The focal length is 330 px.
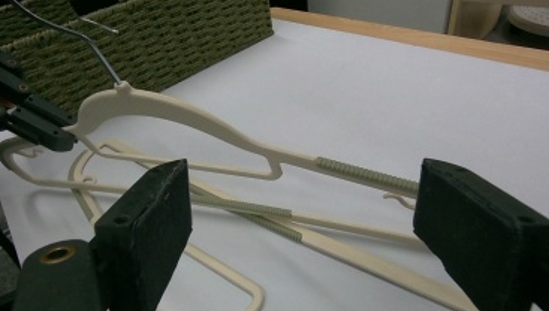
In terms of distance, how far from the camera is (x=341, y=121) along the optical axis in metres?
0.341

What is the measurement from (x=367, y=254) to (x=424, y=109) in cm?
18.3

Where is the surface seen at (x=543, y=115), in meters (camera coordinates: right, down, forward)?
(0.246, -0.036, 0.295)

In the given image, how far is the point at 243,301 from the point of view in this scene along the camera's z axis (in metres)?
0.210

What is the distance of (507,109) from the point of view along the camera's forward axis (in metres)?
0.309

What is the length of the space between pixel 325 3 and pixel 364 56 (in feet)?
4.724

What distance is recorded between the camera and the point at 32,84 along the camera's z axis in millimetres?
356

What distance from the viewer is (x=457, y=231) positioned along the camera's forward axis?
81 mm

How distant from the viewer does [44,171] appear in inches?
14.17

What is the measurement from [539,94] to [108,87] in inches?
18.88

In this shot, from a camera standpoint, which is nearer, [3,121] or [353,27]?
[3,121]

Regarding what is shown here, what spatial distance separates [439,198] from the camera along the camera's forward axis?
0.289ft

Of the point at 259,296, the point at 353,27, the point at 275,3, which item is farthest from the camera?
the point at 275,3

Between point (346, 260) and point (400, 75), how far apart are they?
0.856ft

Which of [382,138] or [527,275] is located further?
[382,138]

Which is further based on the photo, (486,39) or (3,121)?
(486,39)

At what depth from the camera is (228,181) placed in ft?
0.981

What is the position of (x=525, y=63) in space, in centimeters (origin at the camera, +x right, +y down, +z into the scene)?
(30.6, -11.2, 39.3)

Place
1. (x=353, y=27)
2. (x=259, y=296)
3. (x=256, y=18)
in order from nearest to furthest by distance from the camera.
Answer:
(x=259, y=296) < (x=256, y=18) < (x=353, y=27)

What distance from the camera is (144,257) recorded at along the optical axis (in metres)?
0.068

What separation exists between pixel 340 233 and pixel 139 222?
192 millimetres

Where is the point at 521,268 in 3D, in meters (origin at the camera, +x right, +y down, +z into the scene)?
(0.050, 0.023, 0.066)

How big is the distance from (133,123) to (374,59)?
1.057ft
